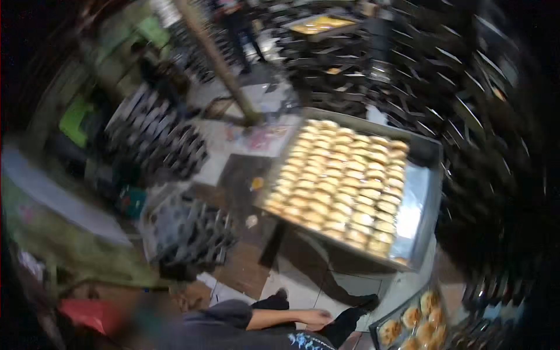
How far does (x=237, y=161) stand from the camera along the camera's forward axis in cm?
180.1

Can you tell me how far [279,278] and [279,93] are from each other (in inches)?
80.69

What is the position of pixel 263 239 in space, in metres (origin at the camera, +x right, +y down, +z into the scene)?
(-0.124, 0.465, 1.321)

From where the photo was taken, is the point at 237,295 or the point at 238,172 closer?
the point at 237,295

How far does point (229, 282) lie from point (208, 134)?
5.410 feet

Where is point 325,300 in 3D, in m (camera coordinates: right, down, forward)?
(0.306, 0.816, 0.975)

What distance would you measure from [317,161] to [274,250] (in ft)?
2.621

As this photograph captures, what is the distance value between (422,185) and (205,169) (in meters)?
1.871

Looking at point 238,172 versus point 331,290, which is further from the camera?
point 238,172

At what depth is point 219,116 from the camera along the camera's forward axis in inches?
94.18

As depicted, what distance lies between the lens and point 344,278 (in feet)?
3.362

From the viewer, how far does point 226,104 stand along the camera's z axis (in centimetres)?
239.8

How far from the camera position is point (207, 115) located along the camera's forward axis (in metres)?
2.458

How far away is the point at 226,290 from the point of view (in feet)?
3.860

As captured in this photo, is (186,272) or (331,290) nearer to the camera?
(331,290)

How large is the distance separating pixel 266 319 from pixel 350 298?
0.888 metres

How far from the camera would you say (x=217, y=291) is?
119.2 cm

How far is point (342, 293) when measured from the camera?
0.989 metres

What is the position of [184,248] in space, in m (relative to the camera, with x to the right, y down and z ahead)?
(-0.606, 0.452, 0.978)

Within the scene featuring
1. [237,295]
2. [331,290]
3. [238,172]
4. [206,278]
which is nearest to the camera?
[331,290]

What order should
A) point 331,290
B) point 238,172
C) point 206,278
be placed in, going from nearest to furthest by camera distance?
1. point 331,290
2. point 206,278
3. point 238,172

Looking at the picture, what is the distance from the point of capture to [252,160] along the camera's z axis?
5.724ft

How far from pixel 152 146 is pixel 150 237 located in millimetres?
807
